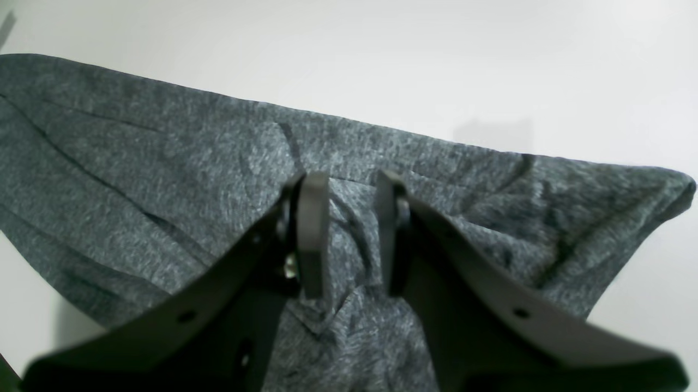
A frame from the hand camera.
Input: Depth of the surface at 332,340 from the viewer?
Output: Estimated at 7.4 inches.
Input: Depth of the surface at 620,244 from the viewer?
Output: Estimated at 6.4 inches.
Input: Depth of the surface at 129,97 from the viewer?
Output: Estimated at 10.0 inches.
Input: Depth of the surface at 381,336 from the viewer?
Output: Estimated at 7.3 inches.
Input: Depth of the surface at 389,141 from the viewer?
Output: Estimated at 7.9 inches.
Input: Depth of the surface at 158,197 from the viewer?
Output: Estimated at 9.2 inches.
